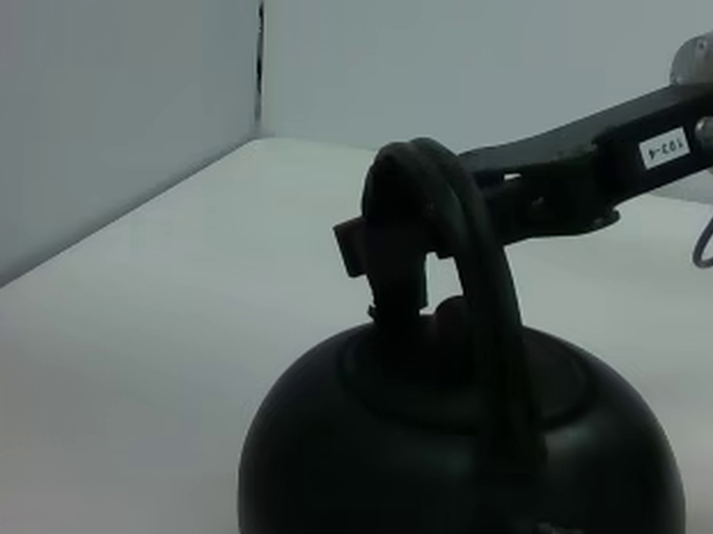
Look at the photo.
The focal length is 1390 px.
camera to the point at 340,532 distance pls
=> 0.387 m
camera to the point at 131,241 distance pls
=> 0.765 m
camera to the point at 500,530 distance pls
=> 0.376 m
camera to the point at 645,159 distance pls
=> 0.468 m
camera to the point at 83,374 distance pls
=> 0.610 m
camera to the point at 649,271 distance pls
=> 0.763 m
